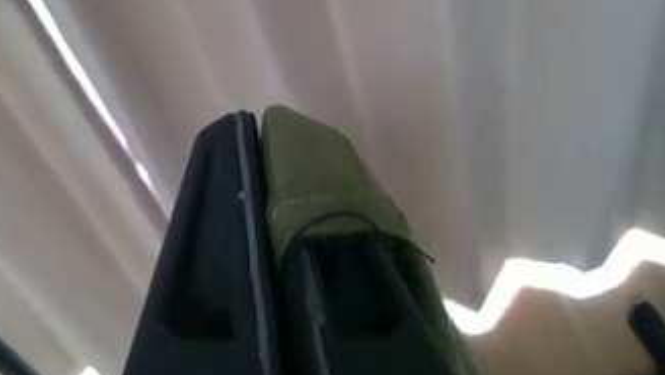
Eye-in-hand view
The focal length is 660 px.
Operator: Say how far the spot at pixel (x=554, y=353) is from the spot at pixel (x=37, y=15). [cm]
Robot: ~93.4 centimetres.
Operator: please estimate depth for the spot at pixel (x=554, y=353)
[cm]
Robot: ~113.1 centimetres.
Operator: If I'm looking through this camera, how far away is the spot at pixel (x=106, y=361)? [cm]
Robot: ~107.1 centimetres.
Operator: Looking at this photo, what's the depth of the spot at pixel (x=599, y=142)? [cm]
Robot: ~92.8 centimetres.
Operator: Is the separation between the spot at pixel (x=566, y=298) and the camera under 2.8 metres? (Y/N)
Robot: Y.
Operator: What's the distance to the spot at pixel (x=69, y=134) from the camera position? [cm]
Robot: ~70.8 centimetres.
